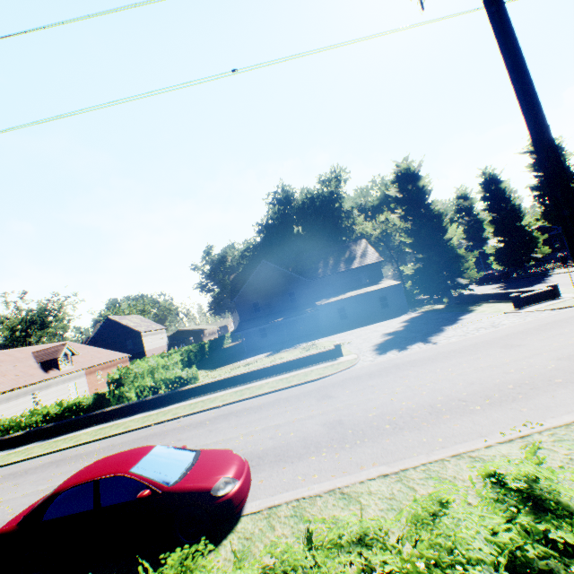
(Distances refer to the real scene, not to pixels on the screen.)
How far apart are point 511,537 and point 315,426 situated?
768cm

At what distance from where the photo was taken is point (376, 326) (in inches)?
1104

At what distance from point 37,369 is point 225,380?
91.1ft

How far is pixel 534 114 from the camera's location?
401 cm

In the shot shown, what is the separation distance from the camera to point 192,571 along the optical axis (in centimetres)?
294

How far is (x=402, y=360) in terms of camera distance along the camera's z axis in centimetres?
1413

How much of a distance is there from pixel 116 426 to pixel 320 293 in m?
27.5

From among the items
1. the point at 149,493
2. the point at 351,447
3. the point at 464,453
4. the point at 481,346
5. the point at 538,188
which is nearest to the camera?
the point at 149,493

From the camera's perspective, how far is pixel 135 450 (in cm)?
675

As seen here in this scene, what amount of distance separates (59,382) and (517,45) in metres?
43.6

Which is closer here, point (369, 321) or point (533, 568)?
point (533, 568)

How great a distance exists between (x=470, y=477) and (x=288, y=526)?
12.2 ft

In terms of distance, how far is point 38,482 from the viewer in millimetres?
11070

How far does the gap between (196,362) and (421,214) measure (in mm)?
32019

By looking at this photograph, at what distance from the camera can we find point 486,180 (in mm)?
39625

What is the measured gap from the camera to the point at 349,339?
24875mm

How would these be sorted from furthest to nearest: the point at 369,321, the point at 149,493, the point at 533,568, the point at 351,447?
1. the point at 369,321
2. the point at 351,447
3. the point at 149,493
4. the point at 533,568

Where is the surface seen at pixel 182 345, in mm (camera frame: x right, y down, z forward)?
(-25621, 14405, 70375)

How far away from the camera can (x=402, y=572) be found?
2143mm

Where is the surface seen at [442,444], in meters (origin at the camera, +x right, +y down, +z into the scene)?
(3.57, 3.61, 6.59)

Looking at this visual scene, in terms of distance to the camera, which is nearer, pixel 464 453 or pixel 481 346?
pixel 464 453

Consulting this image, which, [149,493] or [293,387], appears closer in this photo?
[149,493]

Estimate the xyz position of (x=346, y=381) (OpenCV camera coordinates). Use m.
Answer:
(2.73, 4.33, 13.14)
